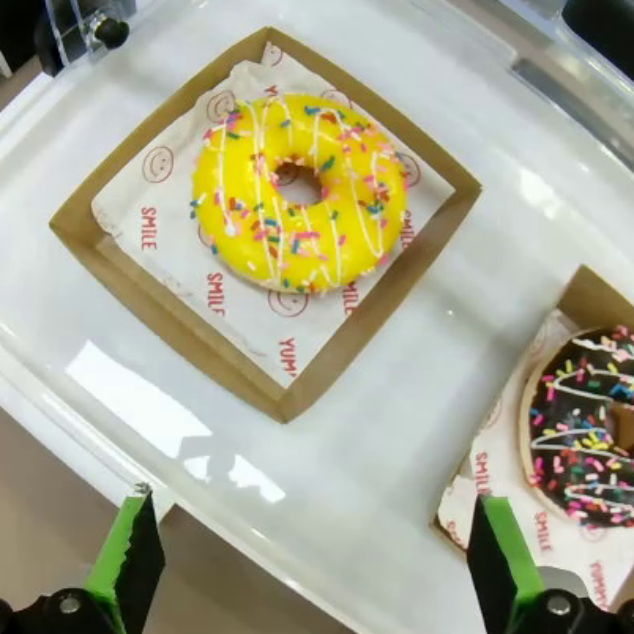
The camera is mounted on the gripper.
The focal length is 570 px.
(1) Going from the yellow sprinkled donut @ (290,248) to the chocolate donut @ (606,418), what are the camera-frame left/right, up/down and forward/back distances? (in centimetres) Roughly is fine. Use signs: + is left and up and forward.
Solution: [-14, -7, 0]
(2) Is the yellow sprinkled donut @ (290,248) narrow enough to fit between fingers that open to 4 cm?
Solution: No.
